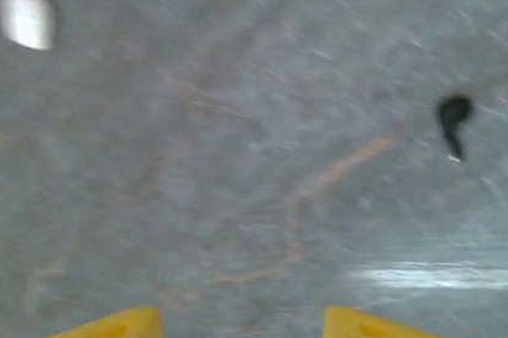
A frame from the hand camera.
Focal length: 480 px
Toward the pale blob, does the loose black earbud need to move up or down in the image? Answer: Up
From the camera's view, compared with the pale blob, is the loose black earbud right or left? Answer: Right
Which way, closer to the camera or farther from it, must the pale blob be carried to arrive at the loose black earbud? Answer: Closer
